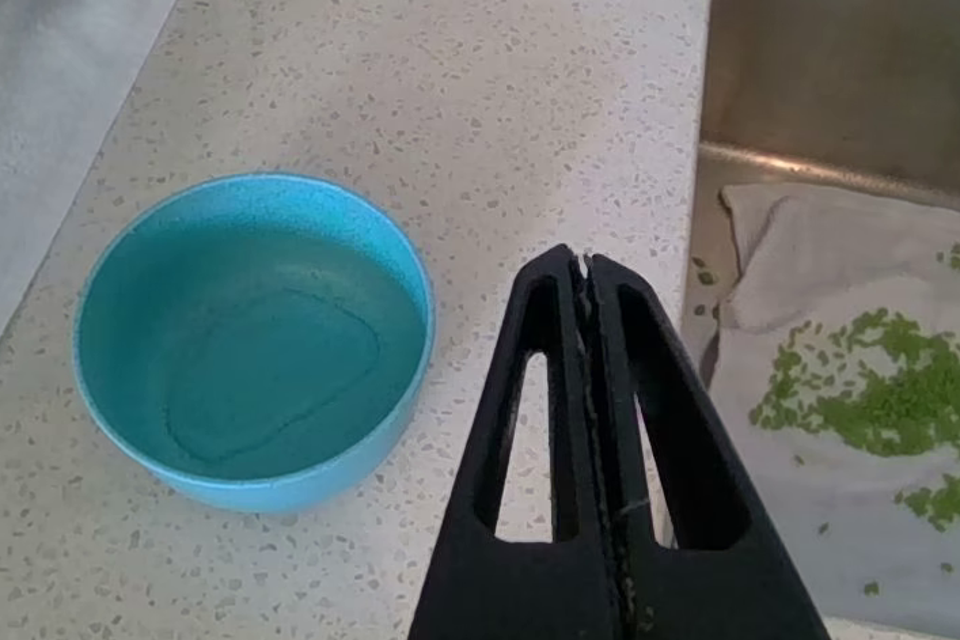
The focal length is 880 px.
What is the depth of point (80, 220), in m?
0.345
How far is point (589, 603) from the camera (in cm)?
7.4
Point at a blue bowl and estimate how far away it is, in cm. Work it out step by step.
Location: (250, 343)
Edges: (191, 495), (313, 178)
Size in the image = sqrt((313 - 191)^2 + (495 - 178)^2) = 340 px
Real size ≈ 11.0 cm
Distance from the camera = focal length * real size / size in the image = 880 * 11.0 / 340 = 28.5 cm
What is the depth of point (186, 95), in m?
0.381
